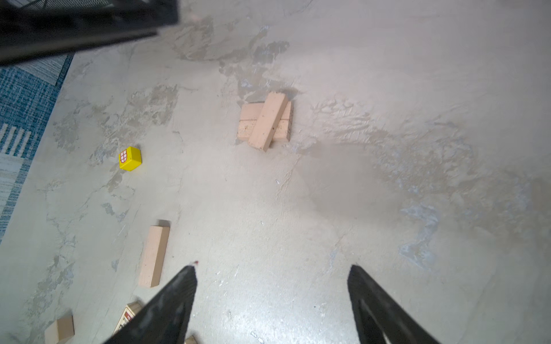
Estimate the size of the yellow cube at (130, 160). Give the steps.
True size ≈ 4.0 cm
Edges: (129, 146), (131, 170)
Size in pixels = sqrt((131 - 129)^2 + (170 - 146)^2) = 24 px
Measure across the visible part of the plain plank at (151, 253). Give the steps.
True size ≈ 3.2 cm
Edges: (143, 251), (164, 256)
Size in pixels = sqrt((164 - 143)^2 + (256 - 251)^2) = 22 px
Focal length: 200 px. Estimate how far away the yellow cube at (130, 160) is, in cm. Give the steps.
Depth = focal length * true size / size in pixels = 200 * 4.0 / 24 = 33.3 cm
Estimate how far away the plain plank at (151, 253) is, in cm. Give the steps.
Depth = focal length * true size / size in pixels = 200 * 3.2 / 22 = 29.1 cm
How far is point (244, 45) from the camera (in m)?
0.337
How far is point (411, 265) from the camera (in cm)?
19.0
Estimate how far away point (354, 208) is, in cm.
21.9
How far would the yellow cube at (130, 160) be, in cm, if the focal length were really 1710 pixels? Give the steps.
Depth = focal length * true size / size in pixels = 1710 * 4.0 / 24 = 285.0 cm
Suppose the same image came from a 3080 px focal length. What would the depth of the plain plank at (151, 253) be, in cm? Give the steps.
Depth = focal length * true size / size in pixels = 3080 * 3.2 / 22 = 448.0 cm
